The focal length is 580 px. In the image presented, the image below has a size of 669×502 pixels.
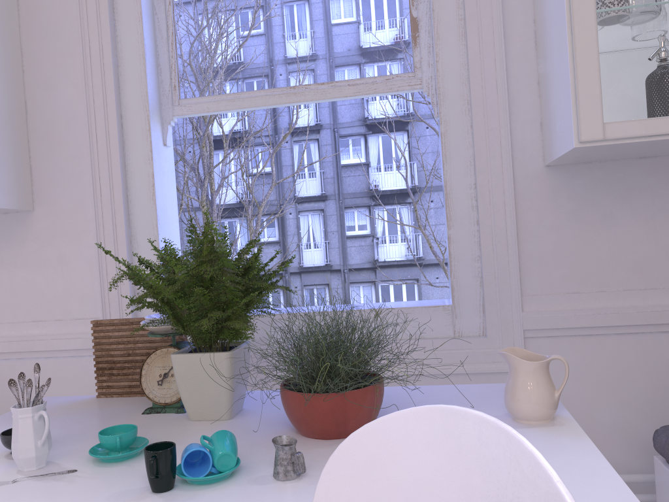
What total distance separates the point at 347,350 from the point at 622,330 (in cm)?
100

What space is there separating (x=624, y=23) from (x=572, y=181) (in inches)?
20.8

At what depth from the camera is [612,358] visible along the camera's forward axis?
182 cm

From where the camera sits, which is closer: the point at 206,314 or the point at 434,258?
the point at 206,314

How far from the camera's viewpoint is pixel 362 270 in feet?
17.4

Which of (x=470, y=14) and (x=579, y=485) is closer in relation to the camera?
(x=579, y=485)

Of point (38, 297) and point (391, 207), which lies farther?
point (391, 207)

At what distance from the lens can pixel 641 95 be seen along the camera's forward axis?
4.66 ft

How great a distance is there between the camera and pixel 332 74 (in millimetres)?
2088

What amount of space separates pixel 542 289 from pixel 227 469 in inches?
47.2

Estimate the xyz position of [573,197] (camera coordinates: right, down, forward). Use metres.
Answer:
(0.75, -0.17, 1.82)

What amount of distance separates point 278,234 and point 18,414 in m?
4.28

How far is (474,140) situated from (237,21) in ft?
3.23

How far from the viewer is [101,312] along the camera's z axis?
2.07 meters

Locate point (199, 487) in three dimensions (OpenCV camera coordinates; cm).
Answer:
(-24, 42, 104)

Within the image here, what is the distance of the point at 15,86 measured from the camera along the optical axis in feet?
6.80

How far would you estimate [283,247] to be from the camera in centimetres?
542

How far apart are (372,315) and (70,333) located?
110 cm

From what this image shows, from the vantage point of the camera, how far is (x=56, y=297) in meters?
2.12

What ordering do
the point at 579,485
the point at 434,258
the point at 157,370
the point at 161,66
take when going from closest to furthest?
the point at 579,485, the point at 157,370, the point at 161,66, the point at 434,258

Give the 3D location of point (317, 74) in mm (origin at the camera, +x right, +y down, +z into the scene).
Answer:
(-63, -640, 2097)

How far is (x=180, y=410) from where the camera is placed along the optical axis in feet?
5.02

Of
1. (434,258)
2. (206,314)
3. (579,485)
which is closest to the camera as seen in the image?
(579,485)
